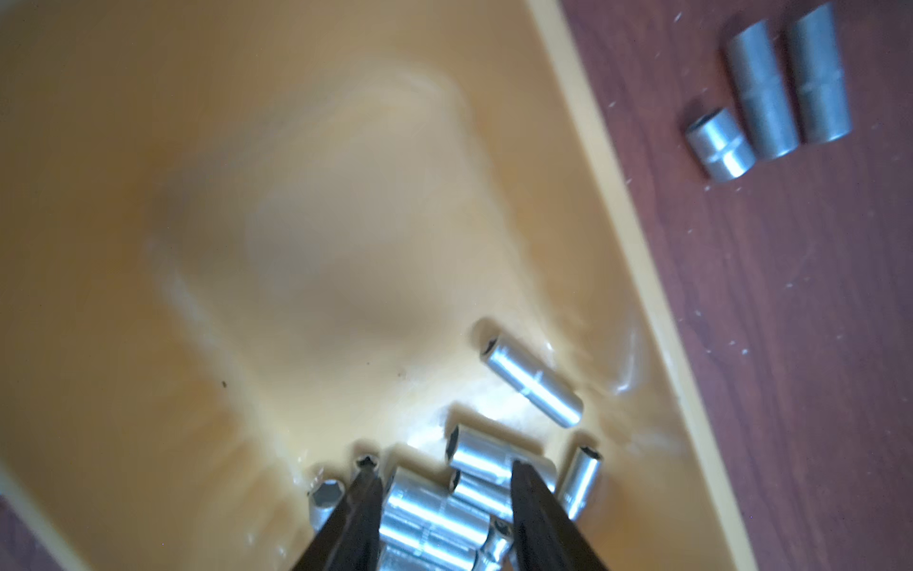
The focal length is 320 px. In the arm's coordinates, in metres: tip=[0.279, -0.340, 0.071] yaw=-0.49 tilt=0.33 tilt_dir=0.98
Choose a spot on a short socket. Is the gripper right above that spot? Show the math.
Short socket: at (718, 141)
Going straight down, the gripper lands at: (448, 389)
Offset right in the picture ≈ 0.104 m
Offset up in the picture ≈ 0.098 m
Picture right, in the arm's axes = (cos(yaw), sin(yaw)) = (cos(-0.49), sin(-0.49)) = (0.882, -0.471)
Picture up, in the arm's axes = (-sin(yaw), cos(yaw)) = (0.471, 0.882)
Move = offset right × picture right + offset up × picture up = 0.104 × (0.882, -0.471) + 0.098 × (0.471, 0.882) = (0.138, 0.037) m
Goal = tip + move = (0.279, -0.340) + (0.138, 0.037) = (0.417, -0.303) m
Length of the move = √(0.138² + 0.037²) = 0.143 m
Lined up (within 0.02 m)? 0.143 ≥ 0.02, so no
